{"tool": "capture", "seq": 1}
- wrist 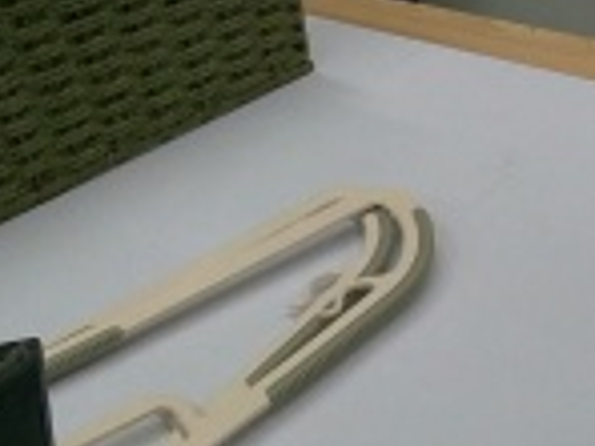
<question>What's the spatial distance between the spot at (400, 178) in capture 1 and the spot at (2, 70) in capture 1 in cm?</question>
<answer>19.2 centimeters.</answer>
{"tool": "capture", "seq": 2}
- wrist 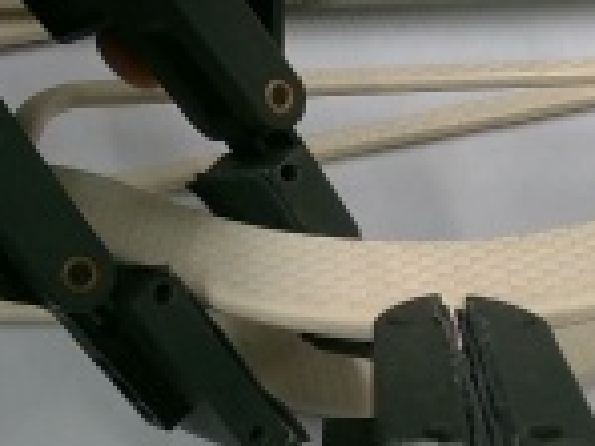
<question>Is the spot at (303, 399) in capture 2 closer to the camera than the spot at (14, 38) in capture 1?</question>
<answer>Yes.</answer>
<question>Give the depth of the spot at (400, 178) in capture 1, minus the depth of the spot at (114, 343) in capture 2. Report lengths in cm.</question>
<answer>29.5 centimeters.</answer>
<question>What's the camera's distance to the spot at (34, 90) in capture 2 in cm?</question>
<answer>21.6 centimeters.</answer>
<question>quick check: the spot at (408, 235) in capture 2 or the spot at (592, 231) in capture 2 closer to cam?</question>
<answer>The spot at (592, 231) in capture 2.</answer>
